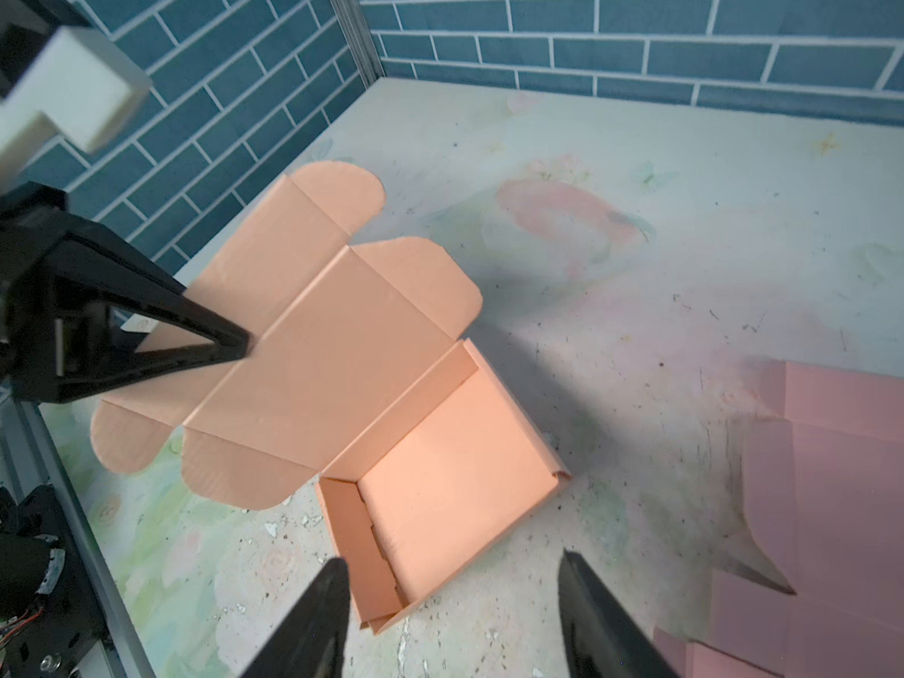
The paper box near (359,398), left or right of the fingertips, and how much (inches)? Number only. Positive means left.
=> +2.2
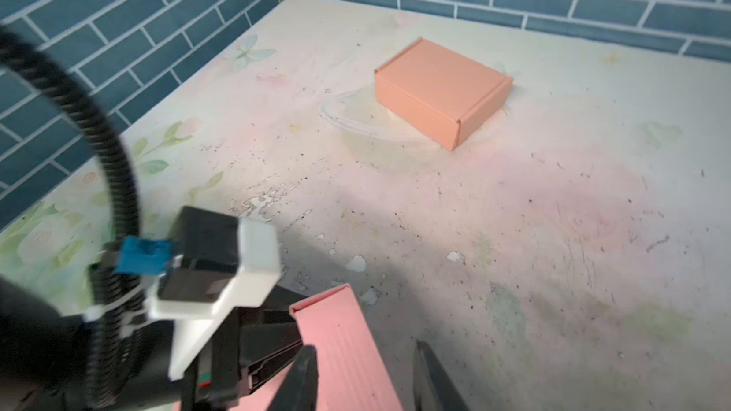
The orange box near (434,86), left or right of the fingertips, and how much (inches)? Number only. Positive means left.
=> -4.0
